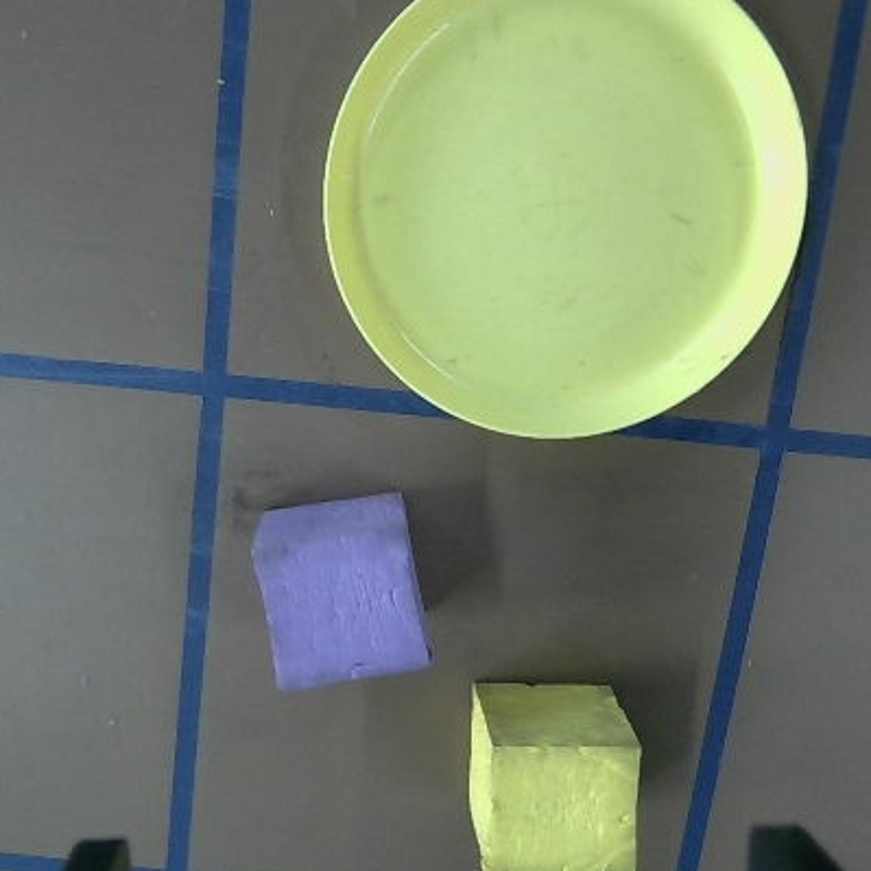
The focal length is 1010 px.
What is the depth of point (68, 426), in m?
0.435
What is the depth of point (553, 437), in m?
0.410
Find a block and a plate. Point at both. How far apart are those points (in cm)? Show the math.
Block: pixel (557, 752), depth: about 40.1 cm
Plate: pixel (566, 180), depth: about 40.5 cm
Offset across the image: about 22.8 cm
Depth offset = 40.5 - 40.1 = 0.4 cm
Total distance = sqrt(offset across the image^2 + depth offset^2) = sqrt(22.8^2 + 0.4^2) = 22.8 cm
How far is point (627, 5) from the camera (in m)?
0.387
